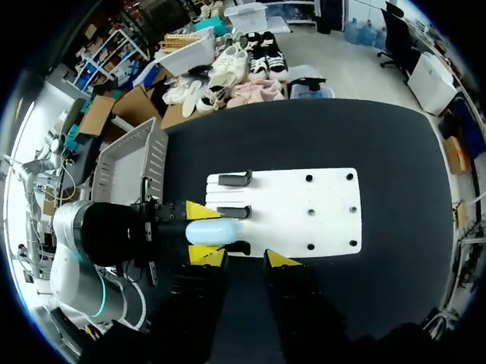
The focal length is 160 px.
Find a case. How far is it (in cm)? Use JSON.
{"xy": [214, 231], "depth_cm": 12.8}
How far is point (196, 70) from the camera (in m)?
0.674
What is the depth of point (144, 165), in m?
0.300
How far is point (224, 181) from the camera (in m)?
0.291
